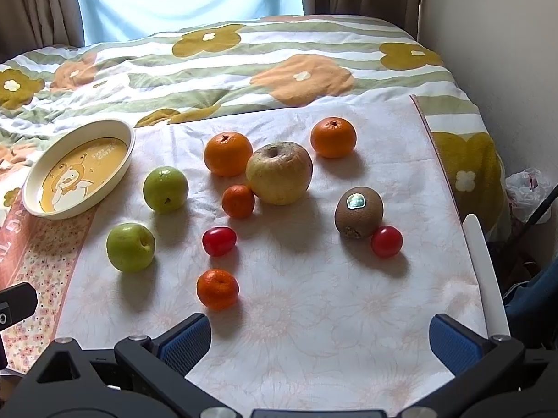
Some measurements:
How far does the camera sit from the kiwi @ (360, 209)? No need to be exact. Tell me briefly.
13 inches from the camera.

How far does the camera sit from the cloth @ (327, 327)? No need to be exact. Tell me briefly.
12 inches from the camera.

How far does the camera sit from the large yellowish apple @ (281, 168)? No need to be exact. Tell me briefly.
13 inches from the camera.

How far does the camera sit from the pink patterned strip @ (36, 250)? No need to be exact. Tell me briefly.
13 inches from the camera.

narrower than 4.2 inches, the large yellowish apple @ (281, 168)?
Yes.

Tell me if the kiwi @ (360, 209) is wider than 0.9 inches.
Yes.

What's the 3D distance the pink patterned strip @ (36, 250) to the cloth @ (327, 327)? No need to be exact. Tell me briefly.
approx 15 inches

